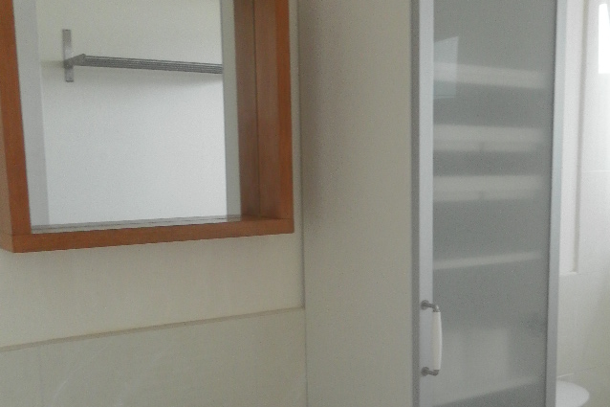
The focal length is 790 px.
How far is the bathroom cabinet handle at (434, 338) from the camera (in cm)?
147.4
